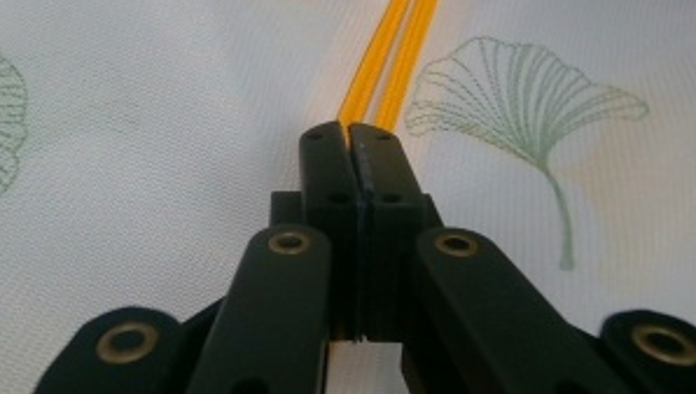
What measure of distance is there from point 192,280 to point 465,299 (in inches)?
2.18

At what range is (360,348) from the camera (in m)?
0.094

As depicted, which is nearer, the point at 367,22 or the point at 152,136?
the point at 152,136

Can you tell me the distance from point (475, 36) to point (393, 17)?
2.2cm

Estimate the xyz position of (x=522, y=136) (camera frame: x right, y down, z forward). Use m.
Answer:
(0.041, -0.015, 0.124)

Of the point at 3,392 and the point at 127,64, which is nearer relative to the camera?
the point at 3,392

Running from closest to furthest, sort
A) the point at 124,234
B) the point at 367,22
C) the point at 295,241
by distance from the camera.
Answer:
1. the point at 295,241
2. the point at 124,234
3. the point at 367,22

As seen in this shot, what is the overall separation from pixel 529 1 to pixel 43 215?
0.131 meters

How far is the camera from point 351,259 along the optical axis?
0.263 ft

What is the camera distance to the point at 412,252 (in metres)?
0.074

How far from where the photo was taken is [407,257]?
0.079 m

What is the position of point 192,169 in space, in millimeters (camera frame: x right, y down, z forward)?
(-32, -6, 103)

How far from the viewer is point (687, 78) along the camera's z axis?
0.139 m

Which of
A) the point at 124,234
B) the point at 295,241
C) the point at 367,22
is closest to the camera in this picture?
the point at 295,241

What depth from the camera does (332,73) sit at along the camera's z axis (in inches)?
4.67

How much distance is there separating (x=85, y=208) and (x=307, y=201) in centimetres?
4.8

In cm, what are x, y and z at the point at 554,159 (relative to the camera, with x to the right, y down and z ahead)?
(4.9, -0.9, 12.4)

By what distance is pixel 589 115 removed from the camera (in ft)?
0.425

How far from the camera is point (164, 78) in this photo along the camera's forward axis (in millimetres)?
108

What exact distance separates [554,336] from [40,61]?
10.8 cm

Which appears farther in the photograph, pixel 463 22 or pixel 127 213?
pixel 463 22

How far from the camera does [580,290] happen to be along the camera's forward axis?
0.115 meters

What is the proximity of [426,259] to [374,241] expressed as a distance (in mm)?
11
